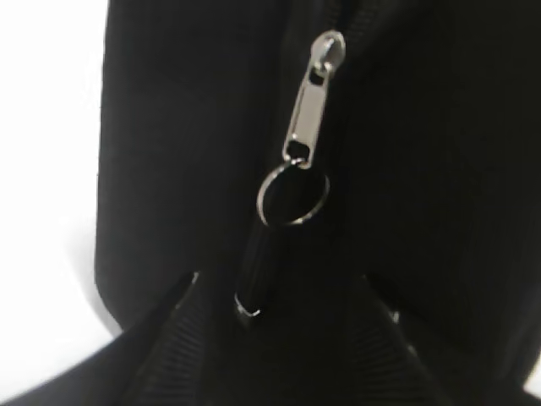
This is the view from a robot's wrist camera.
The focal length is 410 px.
Estimate the real-world distance between the point at <43, 153> and the point at <172, 319>.
~17.8 cm
What is the distance between the point at <224, 233> and the point at <389, 296>, measured point to point?
Close to 5.5 cm.
quick check: the point at <172, 319> or the point at <43, 153> closer to cam?
Pretty sure it's the point at <172, 319>.
Guess how far the point at <389, 296> is from the lens.
Maybe 10.2 cm.
Give an estimate of the distance between the point at <311, 203> and the point at <451, 352>.
That's roughly 4.8 cm.
